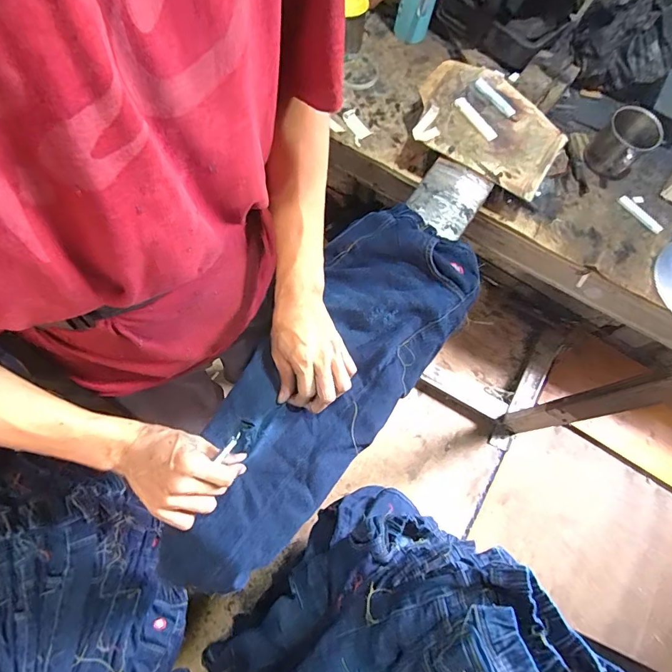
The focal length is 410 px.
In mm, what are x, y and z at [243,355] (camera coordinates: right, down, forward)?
(-162, 34, 699)

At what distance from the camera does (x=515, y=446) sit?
4.647ft

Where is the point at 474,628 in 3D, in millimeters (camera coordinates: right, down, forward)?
(167, 355, 486)

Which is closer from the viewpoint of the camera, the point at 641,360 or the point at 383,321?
the point at 383,321

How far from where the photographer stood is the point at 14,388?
36.5cm

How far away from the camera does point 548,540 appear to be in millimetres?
1309

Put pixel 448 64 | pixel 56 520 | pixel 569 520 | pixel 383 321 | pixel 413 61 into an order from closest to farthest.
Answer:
pixel 383 321, pixel 56 520, pixel 448 64, pixel 413 61, pixel 569 520

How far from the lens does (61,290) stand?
0.272 meters

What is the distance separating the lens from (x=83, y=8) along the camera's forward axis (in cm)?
16.9

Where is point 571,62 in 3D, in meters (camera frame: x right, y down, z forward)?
(0.422, -0.490, 0.778)

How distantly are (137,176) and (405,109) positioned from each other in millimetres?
659

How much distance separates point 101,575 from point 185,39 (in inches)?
31.37

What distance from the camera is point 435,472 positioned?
1371 millimetres

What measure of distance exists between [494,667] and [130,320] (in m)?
0.549

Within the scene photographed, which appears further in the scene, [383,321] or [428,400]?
[428,400]

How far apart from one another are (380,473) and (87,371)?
3.704ft

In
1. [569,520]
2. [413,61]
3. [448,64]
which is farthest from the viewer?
[569,520]

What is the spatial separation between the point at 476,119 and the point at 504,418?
0.992 metres

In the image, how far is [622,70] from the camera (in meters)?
0.762

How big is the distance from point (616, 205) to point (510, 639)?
26.81 inches

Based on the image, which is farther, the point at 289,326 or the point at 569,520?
the point at 569,520

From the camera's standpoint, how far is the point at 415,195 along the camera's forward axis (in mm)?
637

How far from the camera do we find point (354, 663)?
1.761 ft
